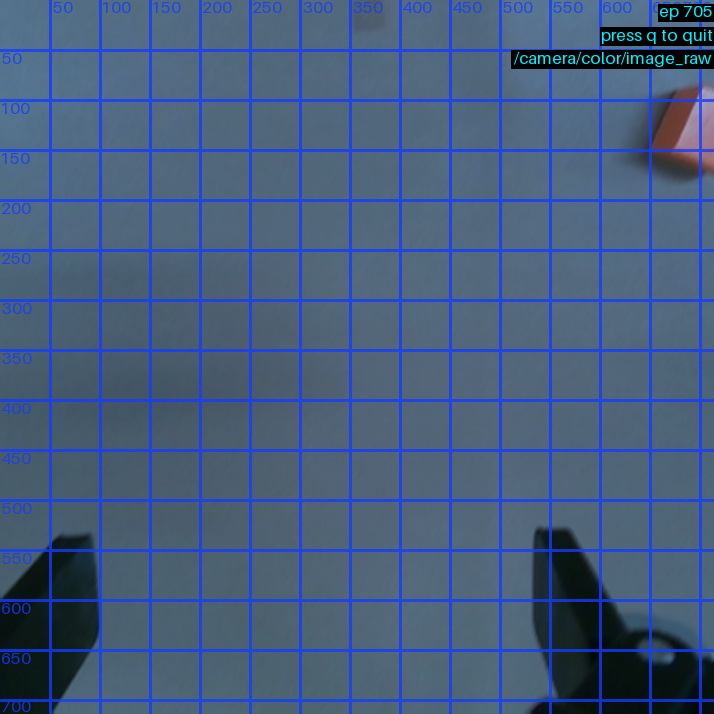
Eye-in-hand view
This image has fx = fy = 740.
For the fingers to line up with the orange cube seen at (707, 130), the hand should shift 24 centimetres to the right.
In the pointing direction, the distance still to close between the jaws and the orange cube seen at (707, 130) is 35 centimetres.
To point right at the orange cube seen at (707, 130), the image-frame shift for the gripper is up.
